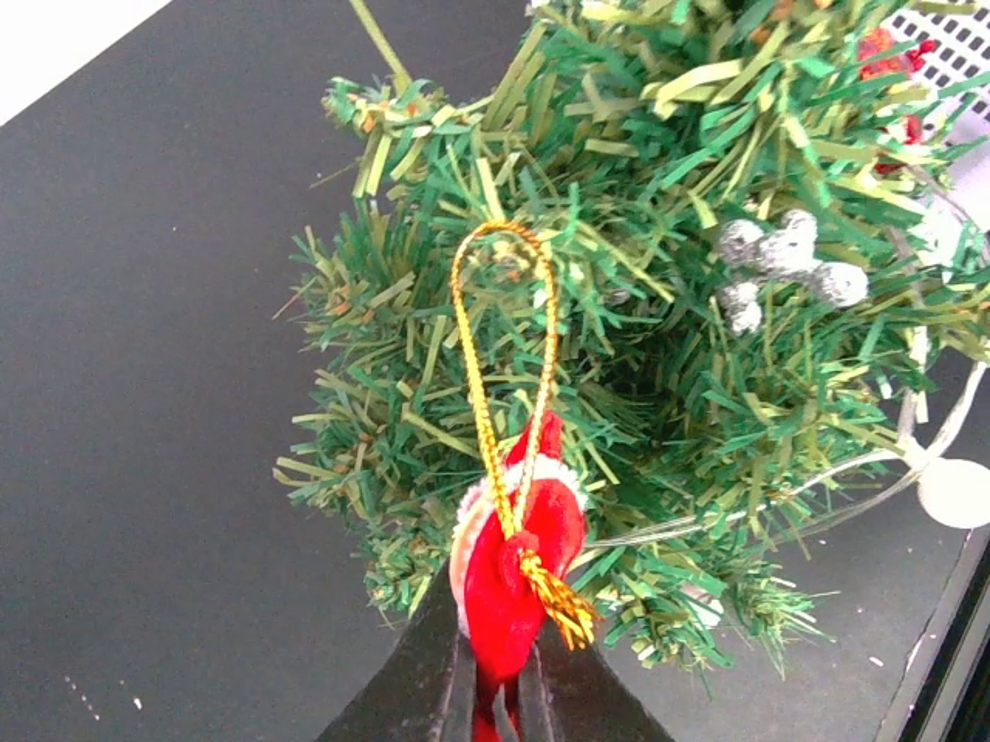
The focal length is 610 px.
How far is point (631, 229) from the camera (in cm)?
10.5
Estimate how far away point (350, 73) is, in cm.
47.2
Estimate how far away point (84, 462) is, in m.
0.360
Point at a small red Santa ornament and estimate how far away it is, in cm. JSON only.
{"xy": [500, 609], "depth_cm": 6.8}
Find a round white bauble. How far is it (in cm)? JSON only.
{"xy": [953, 486], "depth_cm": 13.4}
